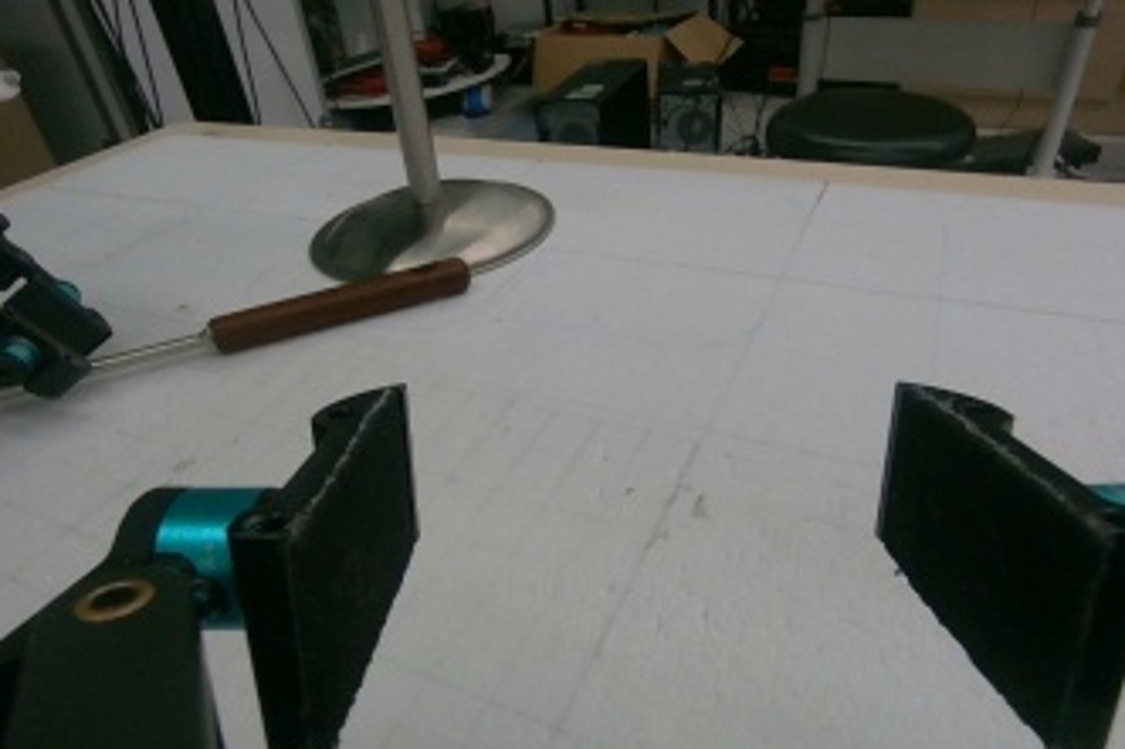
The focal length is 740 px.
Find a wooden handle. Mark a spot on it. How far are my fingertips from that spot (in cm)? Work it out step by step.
Where the fingertips would meet: at (631, 448), depth ≈ 11.2 cm
Wooden handle: at (279, 320), depth ≈ 35.0 cm
Forward = object depth - fingertip depth = 35.0 - 11.2 = 23.8 cm
Right of the fingertips ≈ -14.9 cm
Down from the fingertips ≈ -4.7 cm
Total distance = sqrt(forward^2 + right^2 + down^2) = sqrt(23.8^2 + (-14.9)^2 + (-4.7)^2) = 28.5 cm
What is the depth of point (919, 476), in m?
0.096
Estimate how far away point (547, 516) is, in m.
0.249
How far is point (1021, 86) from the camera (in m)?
1.681
